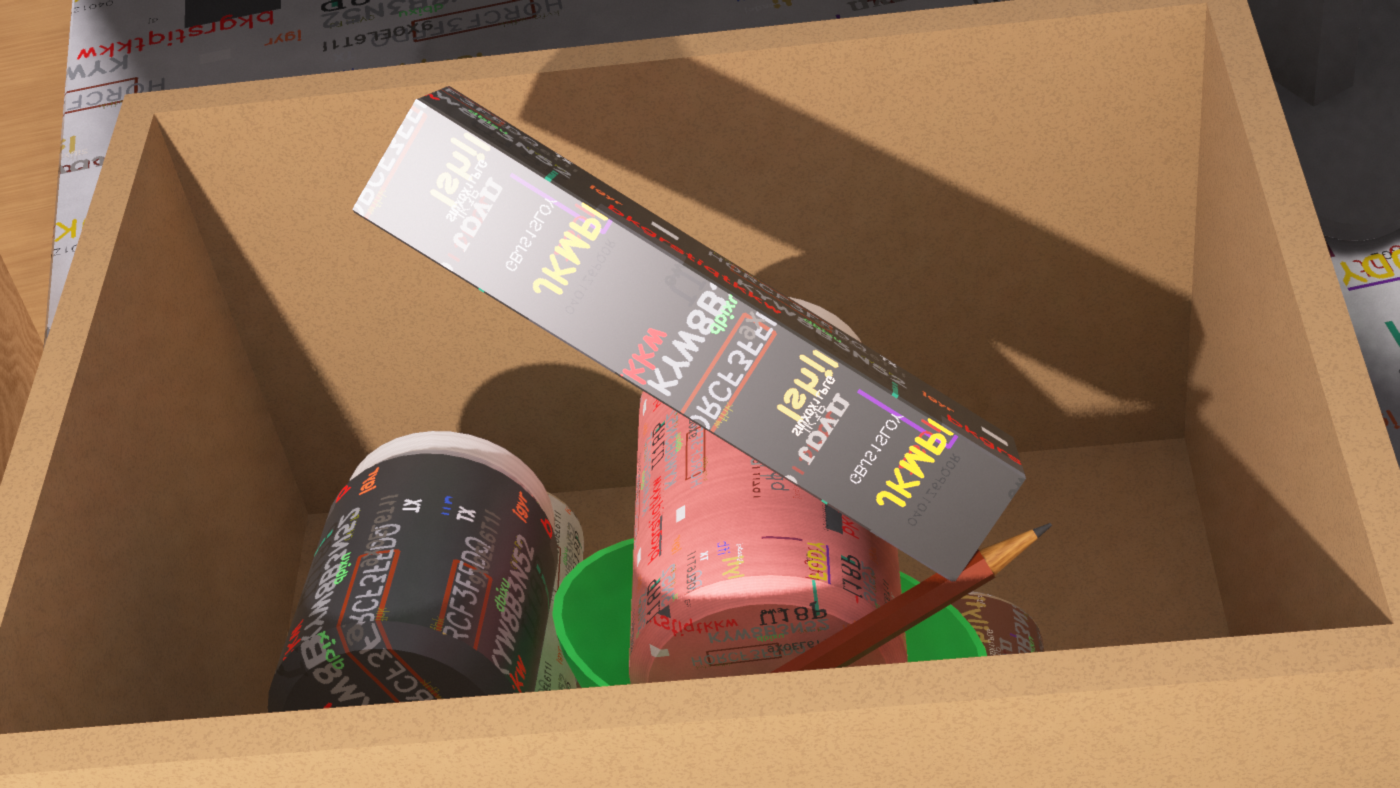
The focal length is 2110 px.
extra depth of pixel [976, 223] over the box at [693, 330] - 0.188 metres.
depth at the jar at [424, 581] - 0.660 metres.
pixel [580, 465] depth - 0.887 metres.
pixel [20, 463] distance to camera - 0.635 metres.
